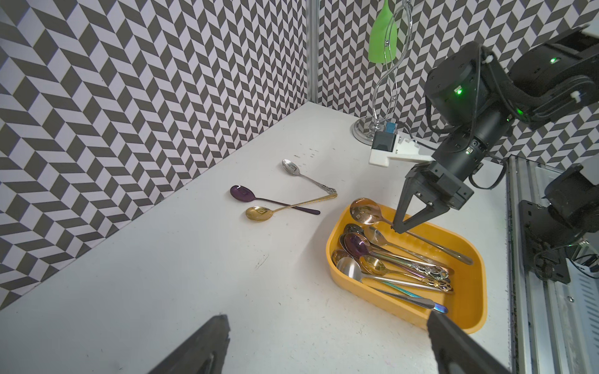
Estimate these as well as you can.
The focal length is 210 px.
- What is the remaining forward travel for the fingers to reach the gold spoon near (257,214)? Report lengths in millimeters.
- 321 millimetres
- The purple spoon near (241,194): how far in front of the fingers, along the direction the hand points? Report lengths in millimeters.
- 375 millimetres
- How far is the storage box near (480,291) from the end effector fingertips? Report lengths in millimeters.
- 335 millimetres
- Checking alignment with the copper spoon near (364,209): does the arm go left or right?
- right
- How far in the gripper's pointing direction does the copper spoon near (364,209) lie beyond the fingertips? Report lengths in millimeters.
- 293 millimetres
- Must the jaws be moved left so they line up with the purple spoon near (241,194)?
- yep
